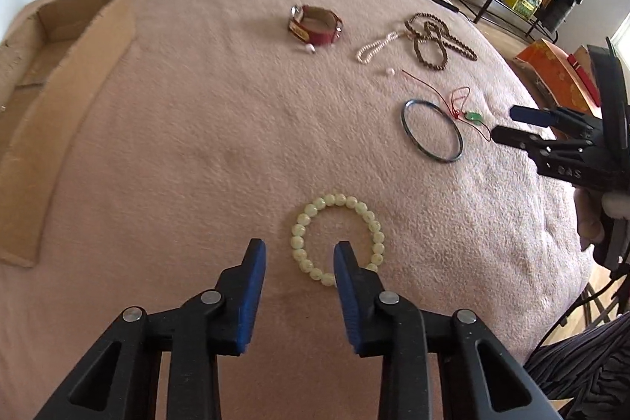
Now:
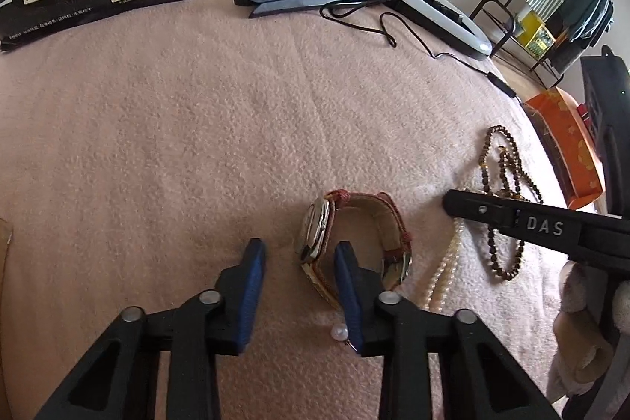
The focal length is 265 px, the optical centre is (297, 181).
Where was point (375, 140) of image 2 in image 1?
[328, 5]
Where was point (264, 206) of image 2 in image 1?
[273, 17]
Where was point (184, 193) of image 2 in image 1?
[238, 14]
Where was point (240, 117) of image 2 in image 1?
out of view
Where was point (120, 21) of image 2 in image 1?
out of view
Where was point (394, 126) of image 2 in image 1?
[341, 3]
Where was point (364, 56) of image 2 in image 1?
out of view
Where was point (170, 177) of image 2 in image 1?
[231, 11]
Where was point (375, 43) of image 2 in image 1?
out of view
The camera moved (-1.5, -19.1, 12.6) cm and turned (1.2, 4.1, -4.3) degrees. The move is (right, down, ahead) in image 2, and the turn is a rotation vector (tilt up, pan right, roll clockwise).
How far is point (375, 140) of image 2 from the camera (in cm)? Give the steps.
In image 1: (328, 5)
Lens distortion: too large to triangulate
Depth by eye ≈ 16.8 cm
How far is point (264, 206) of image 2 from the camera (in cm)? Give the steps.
In image 1: (273, 17)
Lens distortion: too large to triangulate
Depth by eye ≈ 12.8 cm
